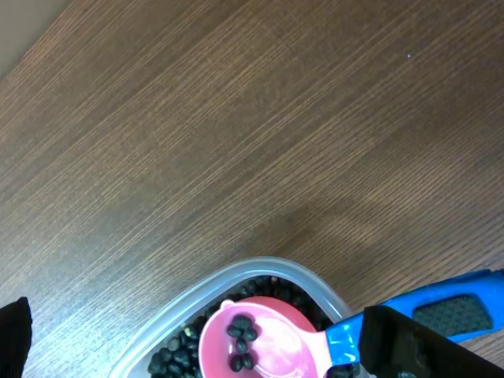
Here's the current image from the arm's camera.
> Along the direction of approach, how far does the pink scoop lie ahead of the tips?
About 7.1 cm
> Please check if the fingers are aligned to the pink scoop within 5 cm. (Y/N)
N
